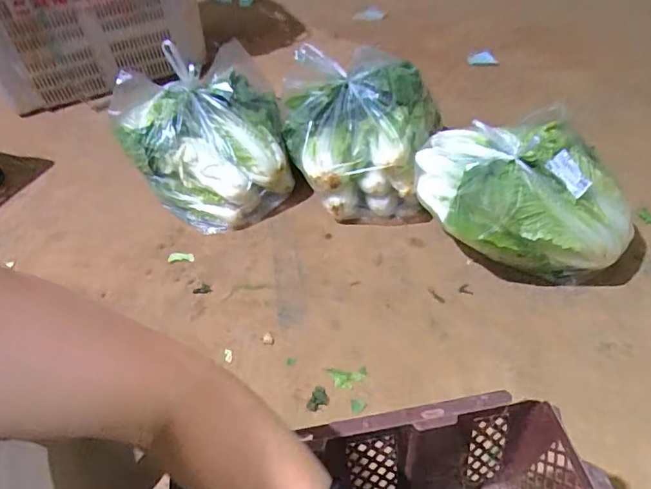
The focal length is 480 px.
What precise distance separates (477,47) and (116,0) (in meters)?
1.002

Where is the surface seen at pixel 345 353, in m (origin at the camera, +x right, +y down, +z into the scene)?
(0.031, 0.173, 0.771)

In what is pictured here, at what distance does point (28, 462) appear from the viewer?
0.337m

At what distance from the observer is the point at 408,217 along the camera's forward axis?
0.953 metres

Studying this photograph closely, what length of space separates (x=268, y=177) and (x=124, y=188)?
45.1 centimetres

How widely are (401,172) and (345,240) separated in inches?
6.51

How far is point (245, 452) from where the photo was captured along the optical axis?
302mm

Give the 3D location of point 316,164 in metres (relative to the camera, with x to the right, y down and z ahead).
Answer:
(-0.018, -0.153, 0.927)

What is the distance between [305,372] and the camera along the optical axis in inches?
29.96

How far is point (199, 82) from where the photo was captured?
98.7 cm

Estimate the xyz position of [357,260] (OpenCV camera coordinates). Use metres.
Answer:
(0.058, 0.029, 0.877)

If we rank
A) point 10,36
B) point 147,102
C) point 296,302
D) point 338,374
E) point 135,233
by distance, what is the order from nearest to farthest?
point 338,374, point 296,302, point 147,102, point 135,233, point 10,36

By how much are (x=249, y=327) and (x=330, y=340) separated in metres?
0.147

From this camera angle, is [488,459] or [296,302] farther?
[296,302]

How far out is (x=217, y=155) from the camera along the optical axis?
3.126 ft

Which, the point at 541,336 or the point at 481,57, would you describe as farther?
the point at 481,57

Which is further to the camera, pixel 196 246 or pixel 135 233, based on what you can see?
pixel 135 233

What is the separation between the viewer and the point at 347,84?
960 millimetres

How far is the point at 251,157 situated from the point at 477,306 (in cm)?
50.2

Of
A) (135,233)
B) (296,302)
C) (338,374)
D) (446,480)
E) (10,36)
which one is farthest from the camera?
(10,36)

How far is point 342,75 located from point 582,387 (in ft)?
2.189

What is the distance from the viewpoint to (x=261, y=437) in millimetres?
310

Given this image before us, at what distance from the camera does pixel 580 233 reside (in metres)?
0.740
